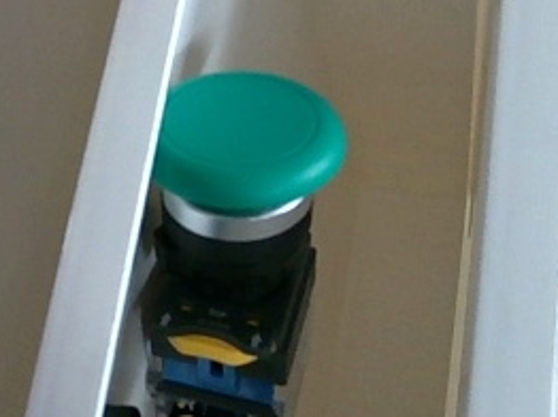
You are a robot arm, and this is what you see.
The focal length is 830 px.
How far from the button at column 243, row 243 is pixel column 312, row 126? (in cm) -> about 2.4cm
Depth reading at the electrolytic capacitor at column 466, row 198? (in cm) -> not in frame
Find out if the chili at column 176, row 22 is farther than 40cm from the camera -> no chili visible
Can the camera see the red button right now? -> no
